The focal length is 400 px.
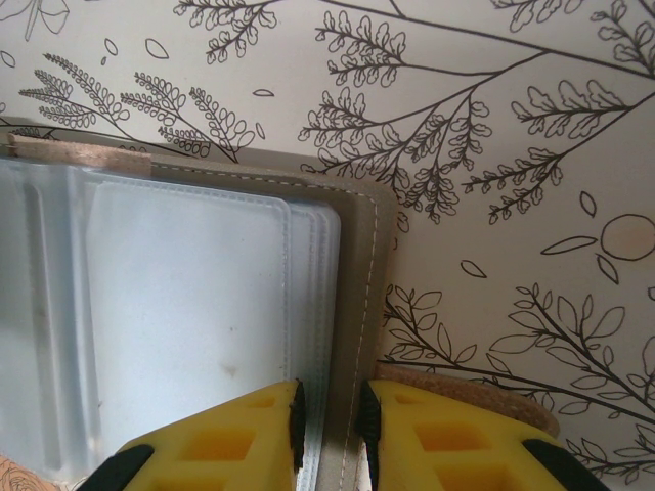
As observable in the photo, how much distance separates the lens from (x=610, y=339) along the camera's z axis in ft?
0.25

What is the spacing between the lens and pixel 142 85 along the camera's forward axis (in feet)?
0.31

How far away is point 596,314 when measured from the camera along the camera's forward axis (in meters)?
0.08

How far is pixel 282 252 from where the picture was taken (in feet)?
0.28

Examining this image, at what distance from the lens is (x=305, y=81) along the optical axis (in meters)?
0.08

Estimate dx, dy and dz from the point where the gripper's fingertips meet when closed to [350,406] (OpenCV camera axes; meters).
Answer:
(0.003, 0.002, 0.000)

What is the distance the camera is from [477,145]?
0.08 m

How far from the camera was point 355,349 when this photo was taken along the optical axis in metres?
0.09

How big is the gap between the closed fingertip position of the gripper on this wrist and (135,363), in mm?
54

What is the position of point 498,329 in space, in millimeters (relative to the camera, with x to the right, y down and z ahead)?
(35, 18, 83)

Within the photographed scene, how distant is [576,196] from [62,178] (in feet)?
0.38

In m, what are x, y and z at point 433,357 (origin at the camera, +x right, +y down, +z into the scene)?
(0.023, 0.025, 0.088)

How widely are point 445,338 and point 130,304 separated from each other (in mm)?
77

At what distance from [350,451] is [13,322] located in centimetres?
10.1

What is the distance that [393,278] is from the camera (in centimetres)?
8.7

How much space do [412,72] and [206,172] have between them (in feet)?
0.17

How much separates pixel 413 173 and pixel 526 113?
2.3cm

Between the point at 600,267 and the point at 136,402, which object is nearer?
the point at 600,267

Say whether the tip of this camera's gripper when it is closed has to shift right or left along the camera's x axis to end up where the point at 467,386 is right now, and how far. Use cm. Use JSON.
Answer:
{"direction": "right", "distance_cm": 2.9}

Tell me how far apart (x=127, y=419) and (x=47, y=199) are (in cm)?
6.3

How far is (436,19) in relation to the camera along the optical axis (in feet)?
0.24

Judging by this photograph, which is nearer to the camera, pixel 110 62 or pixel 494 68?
pixel 494 68

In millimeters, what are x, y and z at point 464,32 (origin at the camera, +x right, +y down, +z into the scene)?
(25, -40, 73)

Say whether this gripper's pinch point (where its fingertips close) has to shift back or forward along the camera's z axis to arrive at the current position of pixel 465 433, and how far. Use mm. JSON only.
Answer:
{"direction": "back", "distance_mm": 24}

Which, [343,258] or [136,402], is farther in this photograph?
[136,402]
